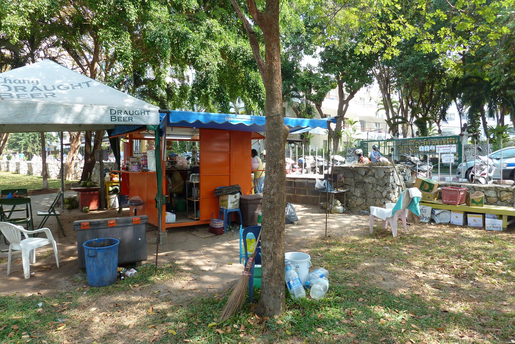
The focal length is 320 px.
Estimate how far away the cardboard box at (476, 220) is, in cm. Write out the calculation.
Opposite edges: (467, 220), (484, 220)
True span ≈ 38.4 cm
Span in the image = 484 − 467 = 17 px
Distance from the camera = focal length × true span ÷ span in the image = 320 × 38.4 ÷ 17 = 722.8 cm
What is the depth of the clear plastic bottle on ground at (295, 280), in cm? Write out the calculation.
Opposite edges: (287, 266), (299, 298)
True span ≈ 38.0 cm
Span in the image = √((299 − 287)² + (298 − 266)²) = 34 px
Distance from the camera = focal length × true span ÷ span in the image = 320 × 38.0 ÷ 34 = 357.6 cm
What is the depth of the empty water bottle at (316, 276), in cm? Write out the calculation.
Opposite edges: (304, 285), (328, 272)
True span ≈ 33.8 cm
Span in the image = √((328 − 304)² + (285 − 272)²) = 27 px
Distance from the camera = focal length × true span ÷ span in the image = 320 × 33.8 ÷ 27 = 400.6 cm
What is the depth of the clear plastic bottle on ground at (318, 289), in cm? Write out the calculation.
Opposite edges: (324, 277), (314, 299)
True span ≈ 28.2 cm
Span in the image = √((324 − 314)² + (299 − 277)²) = 24 px
Distance from the camera = focal length × true span ÷ span in the image = 320 × 28.2 ÷ 24 = 376.0 cm
